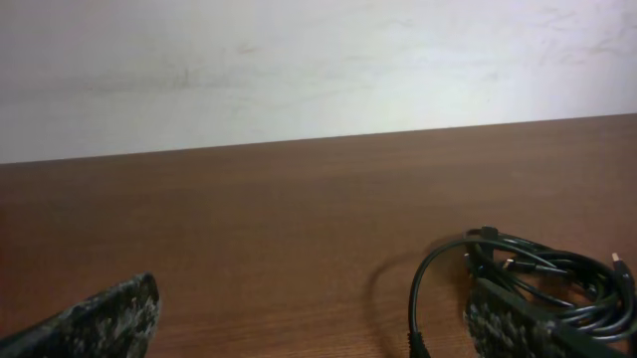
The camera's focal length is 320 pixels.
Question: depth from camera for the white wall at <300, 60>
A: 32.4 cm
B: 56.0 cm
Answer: B

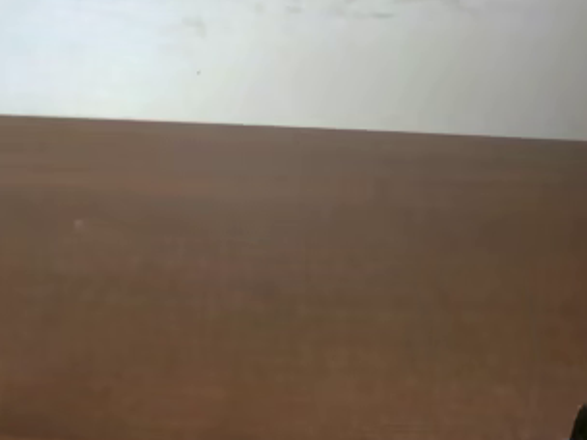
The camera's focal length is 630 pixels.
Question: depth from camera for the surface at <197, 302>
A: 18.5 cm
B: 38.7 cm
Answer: B

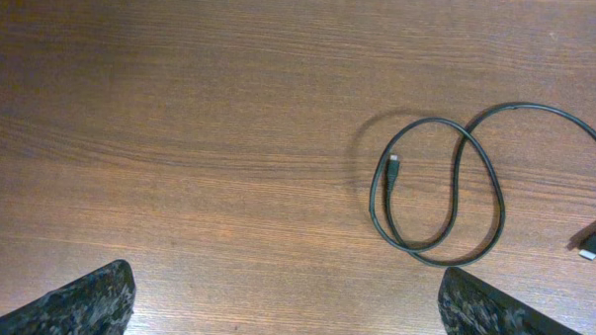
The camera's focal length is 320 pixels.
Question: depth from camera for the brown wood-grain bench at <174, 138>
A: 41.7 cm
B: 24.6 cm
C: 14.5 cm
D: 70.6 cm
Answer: A

